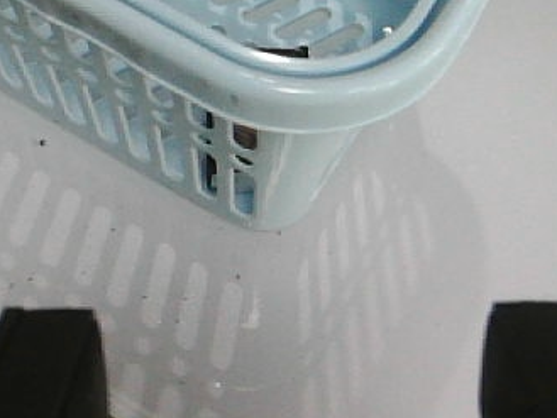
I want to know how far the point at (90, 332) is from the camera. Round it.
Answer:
about 11 cm
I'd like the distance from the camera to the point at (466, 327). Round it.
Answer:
about 42 cm
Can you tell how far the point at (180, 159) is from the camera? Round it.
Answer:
about 40 cm
